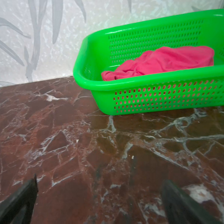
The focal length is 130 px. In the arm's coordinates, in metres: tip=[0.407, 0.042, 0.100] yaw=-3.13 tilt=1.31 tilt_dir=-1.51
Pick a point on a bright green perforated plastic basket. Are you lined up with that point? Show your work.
Bright green perforated plastic basket: at (175, 97)
Going straight down, the gripper lands at: (108, 214)
Offset right in the picture ≈ 0.127 m
Offset up in the picture ≈ 0.134 m
Picture right, in the arm's axes = (cos(yaw), sin(yaw)) = (cos(-3.13), sin(-3.13)) = (-1.000, -0.012)
Picture up, in the arm's axes = (-sin(yaw), cos(yaw)) = (0.012, -1.000)
Move = offset right × picture right + offset up × picture up = 0.127 × (-1.000, -0.012) + 0.134 × (0.012, -1.000) = (-0.125, -0.136) m
Target = tip + move = (0.407, 0.042) + (-0.125, -0.136) = (0.282, -0.094) m
Length of the move = √((-0.125)² + (-0.136)²) = 0.185 m
Lined up (within 0.02 m)? 0.185 ≥ 0.02, so no
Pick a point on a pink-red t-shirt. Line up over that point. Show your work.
Pink-red t-shirt: at (161, 62)
Going straight down, the gripper lands at: (108, 214)
Offset right in the picture ≈ 0.137 m
Offset up in the picture ≈ 0.224 m
Picture right, in the arm's axes = (cos(yaw), sin(yaw)) = (cos(-3.13), sin(-3.13)) = (-1.000, -0.012)
Picture up, in the arm's axes = (-sin(yaw), cos(yaw)) = (0.012, -1.000)
Move = offset right × picture right + offset up × picture up = 0.137 × (-1.000, -0.012) + 0.224 × (0.012, -1.000) = (-0.134, -0.226) m
Target = tip + move = (0.407, 0.042) + (-0.134, -0.226) = (0.273, -0.184) m
Length of the move = √((-0.134)² + (-0.226)²) = 0.263 m
Lined up to begin with (within 0.02 m)? 0.263 ≥ 0.02, so no
